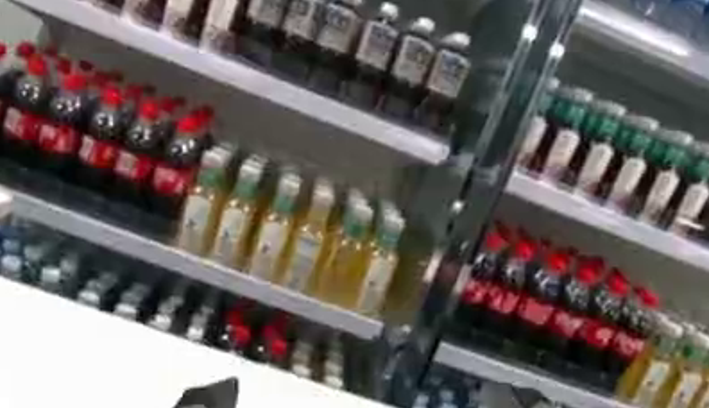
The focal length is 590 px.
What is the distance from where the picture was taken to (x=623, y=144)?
120.3cm

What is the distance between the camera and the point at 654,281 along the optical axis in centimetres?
152.9

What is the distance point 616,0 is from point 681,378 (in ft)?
2.524

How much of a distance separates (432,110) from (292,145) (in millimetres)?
377

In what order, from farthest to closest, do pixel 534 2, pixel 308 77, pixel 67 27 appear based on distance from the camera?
1. pixel 67 27
2. pixel 308 77
3. pixel 534 2

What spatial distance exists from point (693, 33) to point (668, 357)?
652 mm

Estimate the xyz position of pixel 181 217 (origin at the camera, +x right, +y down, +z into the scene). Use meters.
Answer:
(-0.324, 0.026, 1.093)

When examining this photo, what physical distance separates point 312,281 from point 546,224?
25.18 inches

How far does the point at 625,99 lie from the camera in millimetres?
1421

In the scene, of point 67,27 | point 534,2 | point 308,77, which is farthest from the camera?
point 67,27

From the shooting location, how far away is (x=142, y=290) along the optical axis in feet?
3.920

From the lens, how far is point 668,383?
1.226m

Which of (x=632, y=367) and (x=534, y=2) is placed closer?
(x=534, y=2)

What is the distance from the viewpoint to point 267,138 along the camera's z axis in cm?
138.1

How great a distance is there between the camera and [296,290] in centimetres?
111.3

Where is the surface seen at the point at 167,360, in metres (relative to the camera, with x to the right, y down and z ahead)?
(-0.174, 0.146, 0.533)

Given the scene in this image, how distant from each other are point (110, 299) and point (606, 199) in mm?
1007

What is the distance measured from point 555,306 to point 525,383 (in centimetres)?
16.5

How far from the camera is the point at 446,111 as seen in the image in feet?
3.794

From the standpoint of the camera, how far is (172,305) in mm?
1183

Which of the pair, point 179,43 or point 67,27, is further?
point 67,27

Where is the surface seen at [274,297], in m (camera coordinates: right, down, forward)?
(-0.150, 0.177, 1.093)

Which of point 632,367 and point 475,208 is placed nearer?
point 475,208
